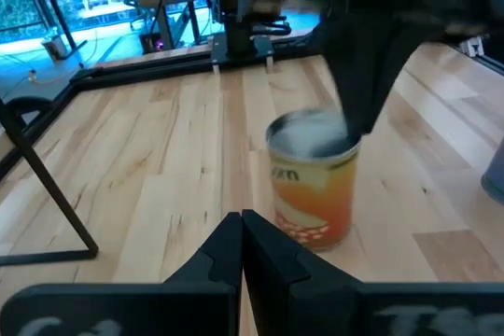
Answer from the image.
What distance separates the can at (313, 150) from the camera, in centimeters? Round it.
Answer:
Close to 21 cm.
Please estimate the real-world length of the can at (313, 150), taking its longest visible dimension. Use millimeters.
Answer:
That's around 116 mm.
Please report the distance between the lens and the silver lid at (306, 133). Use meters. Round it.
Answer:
About 0.22 m.
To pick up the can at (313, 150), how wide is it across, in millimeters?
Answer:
Roughly 60 mm.
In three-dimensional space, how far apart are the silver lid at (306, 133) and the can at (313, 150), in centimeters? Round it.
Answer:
About 2 cm apart.
